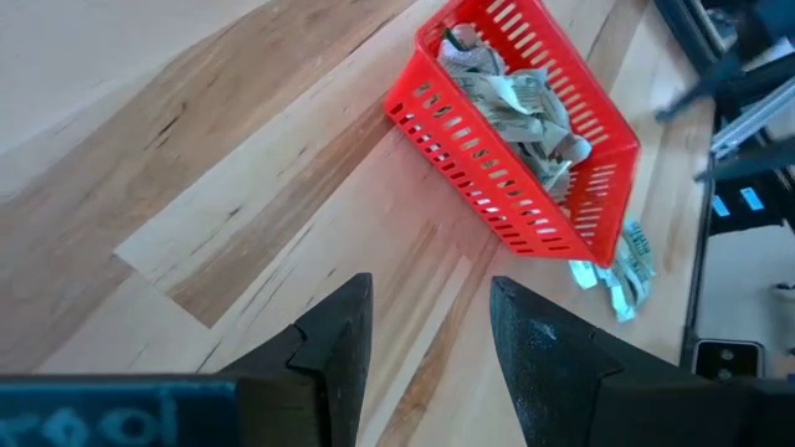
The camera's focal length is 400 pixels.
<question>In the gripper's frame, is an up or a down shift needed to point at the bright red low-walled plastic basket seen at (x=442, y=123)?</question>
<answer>up</answer>
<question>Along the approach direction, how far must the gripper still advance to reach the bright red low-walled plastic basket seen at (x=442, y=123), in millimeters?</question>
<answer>103</answer>
